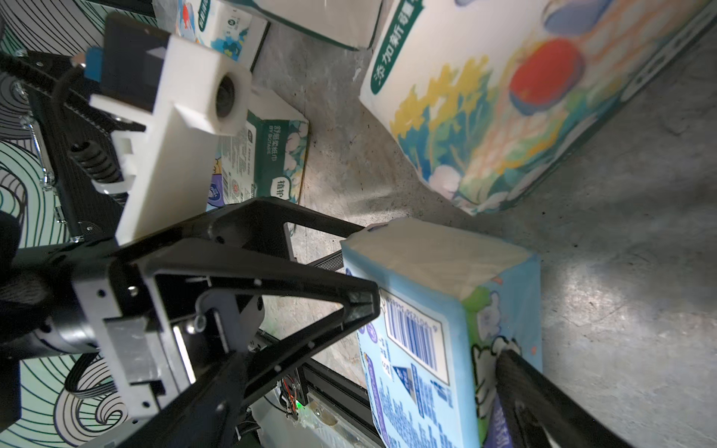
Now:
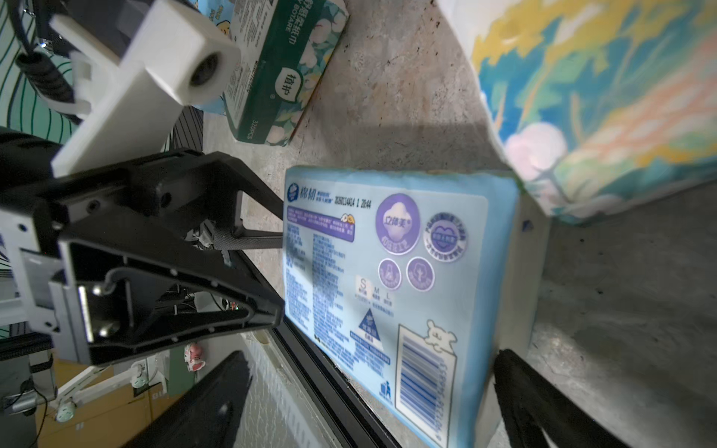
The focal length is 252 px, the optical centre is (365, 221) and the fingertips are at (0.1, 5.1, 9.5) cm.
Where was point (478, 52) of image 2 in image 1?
[394, 130]
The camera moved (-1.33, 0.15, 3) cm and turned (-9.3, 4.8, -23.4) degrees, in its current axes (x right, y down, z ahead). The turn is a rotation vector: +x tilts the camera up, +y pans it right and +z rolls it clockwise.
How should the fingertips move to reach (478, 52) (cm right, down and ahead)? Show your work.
In image 1: (394, 130)
Lens distortion: small
With the camera's turn undone = (394, 130) rotated by (9.3, -4.8, 23.4) degrees = (419, 100)
Parallax in x = 419 − 478 = -59 px
Pixels from centre = 419 − 365 = 54 px
Depth = (focal length × move right − pixels from centre × move ahead) ÷ parallax = (252 × (-1.33) − 54 × 3) ÷ (-59) = (-335.16 − 162) ÷ (-59) = -497.16 ÷ (-59) = 8.4 cm
Right of the camera ≈ 3.8 cm
Down from the camera ≈ -5.3 cm
Offset = (right, down, depth) − fingertips = (3.8, -5.3, 8.4) − (0.1, 5.1, 9.5) = (3.7, -10.4, -1.1) cm
If I closed now, would that point be between the fingertips? no
